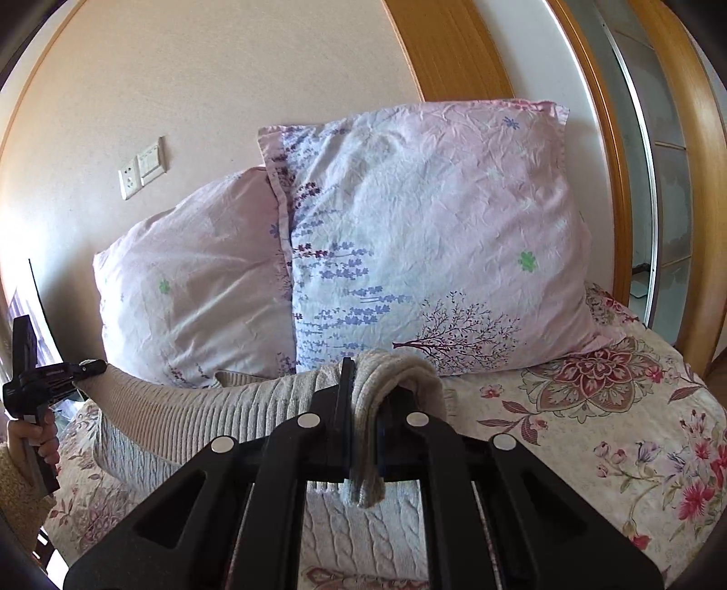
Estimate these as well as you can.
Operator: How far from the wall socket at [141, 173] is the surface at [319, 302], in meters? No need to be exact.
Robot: 0.52 meters.
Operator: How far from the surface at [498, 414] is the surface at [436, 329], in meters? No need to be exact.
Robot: 0.12 meters.
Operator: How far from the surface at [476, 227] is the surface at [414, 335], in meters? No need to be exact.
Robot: 0.14 meters.
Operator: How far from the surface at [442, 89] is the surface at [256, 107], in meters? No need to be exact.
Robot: 0.31 meters.
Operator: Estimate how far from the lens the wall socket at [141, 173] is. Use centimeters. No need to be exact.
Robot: 43 centimeters.
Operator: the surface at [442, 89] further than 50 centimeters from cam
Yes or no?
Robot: No.
